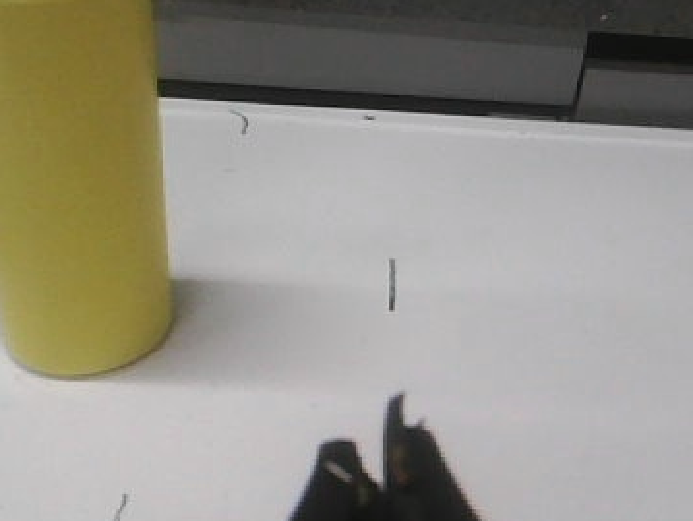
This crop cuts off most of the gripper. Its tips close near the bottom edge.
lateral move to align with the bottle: left 3.8 inches
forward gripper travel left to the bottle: 7.2 inches
